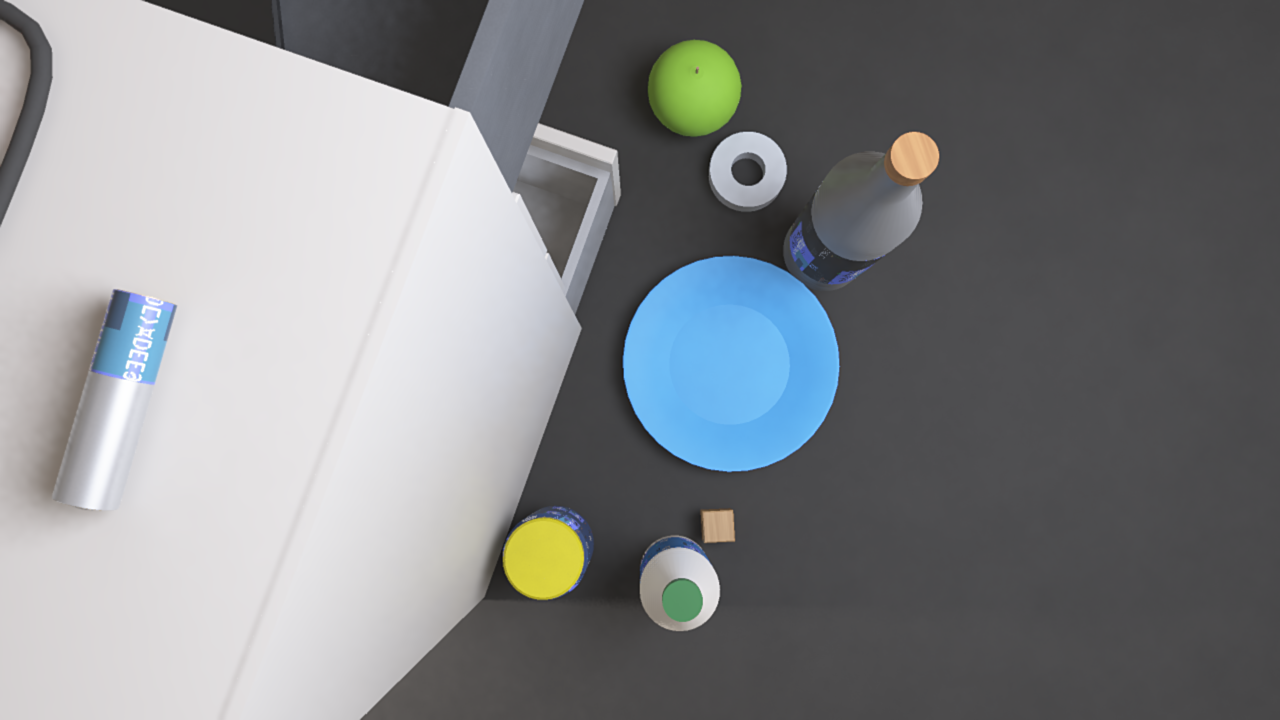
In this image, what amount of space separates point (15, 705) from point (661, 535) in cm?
62.4

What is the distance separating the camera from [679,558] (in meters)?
0.751

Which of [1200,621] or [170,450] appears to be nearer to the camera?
[170,450]

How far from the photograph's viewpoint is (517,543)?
2.500 feet

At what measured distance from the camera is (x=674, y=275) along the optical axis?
0.880 m

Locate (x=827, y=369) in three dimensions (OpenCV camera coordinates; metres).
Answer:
(0.170, 0.009, 0.876)

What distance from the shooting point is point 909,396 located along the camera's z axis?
2.924ft

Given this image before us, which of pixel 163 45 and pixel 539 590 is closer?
pixel 163 45

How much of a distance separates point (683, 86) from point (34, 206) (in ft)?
1.995

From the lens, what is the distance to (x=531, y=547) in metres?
0.762

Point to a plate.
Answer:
(731, 363)

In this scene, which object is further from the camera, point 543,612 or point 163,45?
point 543,612

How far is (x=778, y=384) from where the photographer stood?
2.915ft

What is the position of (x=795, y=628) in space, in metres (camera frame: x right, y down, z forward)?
(0.140, 0.243, 0.874)

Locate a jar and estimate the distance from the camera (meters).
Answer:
(548, 552), 0.761 meters

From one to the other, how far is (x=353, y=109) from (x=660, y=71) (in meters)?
0.577

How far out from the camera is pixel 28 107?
30.6 centimetres

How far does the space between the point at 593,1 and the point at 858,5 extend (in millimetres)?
253

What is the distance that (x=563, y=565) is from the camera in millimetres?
761
